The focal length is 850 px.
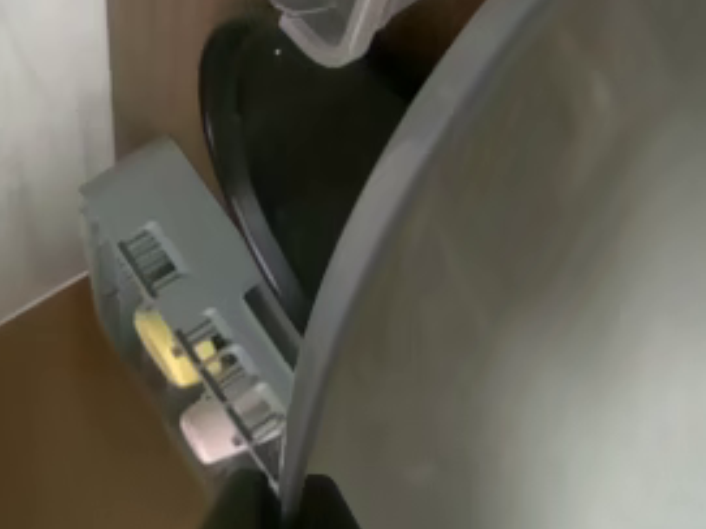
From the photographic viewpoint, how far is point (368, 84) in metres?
0.43

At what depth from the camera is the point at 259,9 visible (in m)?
0.48

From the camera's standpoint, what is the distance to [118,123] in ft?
3.04

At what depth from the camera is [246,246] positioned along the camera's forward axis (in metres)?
0.76

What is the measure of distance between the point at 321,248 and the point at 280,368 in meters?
0.16

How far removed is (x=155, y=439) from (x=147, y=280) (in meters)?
0.57

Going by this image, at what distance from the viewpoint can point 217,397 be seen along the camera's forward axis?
2.373 ft

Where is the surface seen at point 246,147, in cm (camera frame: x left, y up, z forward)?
(8.1, 8.9, 62.8)

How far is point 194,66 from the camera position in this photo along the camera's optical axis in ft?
2.08

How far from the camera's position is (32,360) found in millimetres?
1243

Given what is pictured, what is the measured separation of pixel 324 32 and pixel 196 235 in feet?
1.76

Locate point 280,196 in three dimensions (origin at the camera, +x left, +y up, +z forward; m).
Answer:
(0.055, 0.051, 0.629)

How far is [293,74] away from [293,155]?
0.264 feet

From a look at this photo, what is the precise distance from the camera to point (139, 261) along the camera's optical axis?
0.74 m

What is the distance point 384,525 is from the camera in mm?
110

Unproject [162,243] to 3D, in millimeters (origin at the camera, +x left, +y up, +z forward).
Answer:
(171, 19, 747)

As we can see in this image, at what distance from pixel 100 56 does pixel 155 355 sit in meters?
0.32
